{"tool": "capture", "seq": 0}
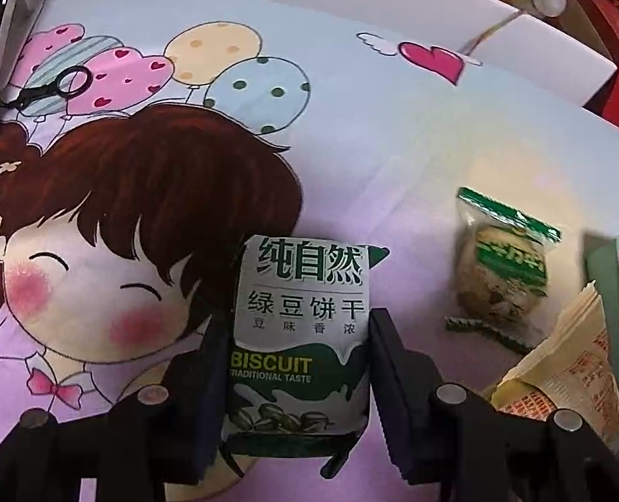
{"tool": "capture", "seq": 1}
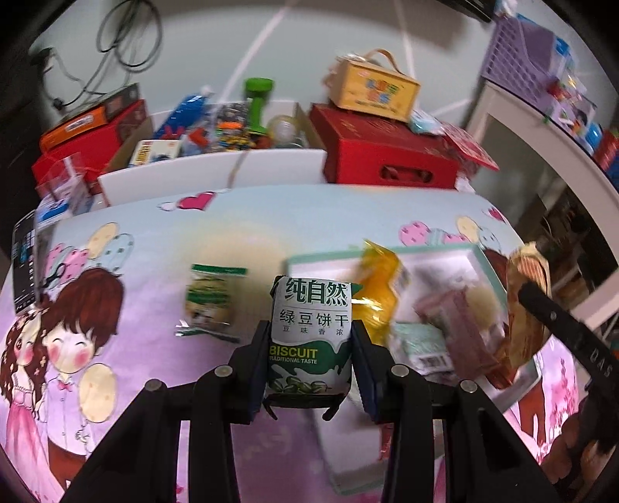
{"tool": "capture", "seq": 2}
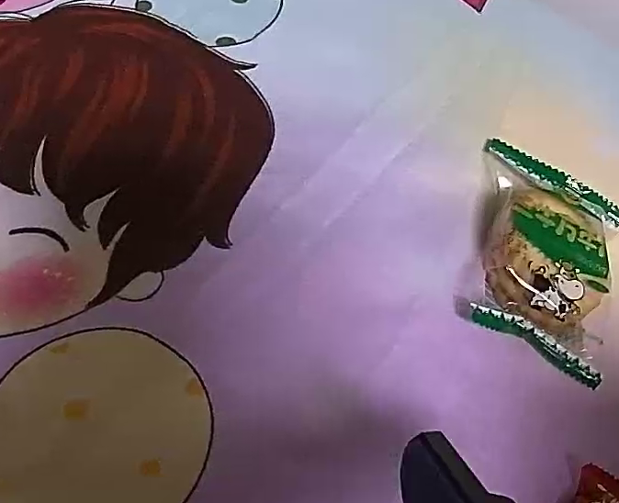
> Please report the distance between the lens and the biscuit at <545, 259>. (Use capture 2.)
18.5 centimeters
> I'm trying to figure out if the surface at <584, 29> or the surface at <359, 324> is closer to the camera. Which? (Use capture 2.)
The surface at <359, 324>
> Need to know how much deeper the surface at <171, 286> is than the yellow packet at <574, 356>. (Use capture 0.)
5.9 centimeters
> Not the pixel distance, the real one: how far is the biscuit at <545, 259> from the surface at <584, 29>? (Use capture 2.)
21.2 centimeters
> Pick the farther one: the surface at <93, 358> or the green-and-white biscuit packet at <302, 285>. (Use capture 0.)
The surface at <93, 358>
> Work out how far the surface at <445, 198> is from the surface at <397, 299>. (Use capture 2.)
4.8 centimeters
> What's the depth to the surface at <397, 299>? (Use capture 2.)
17.8 centimeters
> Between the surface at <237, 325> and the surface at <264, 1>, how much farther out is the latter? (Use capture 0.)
14.4 centimeters
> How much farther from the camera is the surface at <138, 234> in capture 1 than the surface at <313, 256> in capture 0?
13.4 centimeters
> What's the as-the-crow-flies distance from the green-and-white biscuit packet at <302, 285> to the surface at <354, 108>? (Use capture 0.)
14.2 centimeters
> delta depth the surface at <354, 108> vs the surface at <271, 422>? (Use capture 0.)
12.2 centimeters
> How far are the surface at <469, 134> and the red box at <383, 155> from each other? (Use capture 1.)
46.8 centimeters
